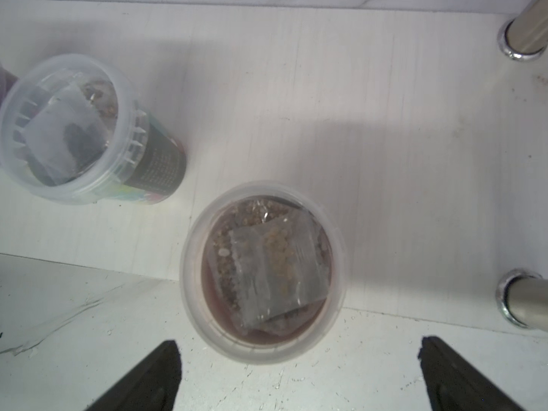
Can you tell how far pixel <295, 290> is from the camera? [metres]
0.114 metres
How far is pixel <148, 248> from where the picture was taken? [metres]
0.186 metres
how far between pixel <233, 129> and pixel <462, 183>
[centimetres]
15.8 centimetres
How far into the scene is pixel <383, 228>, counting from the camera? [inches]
6.2 inches
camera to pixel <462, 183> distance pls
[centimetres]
15.3 centimetres
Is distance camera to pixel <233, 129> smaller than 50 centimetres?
yes
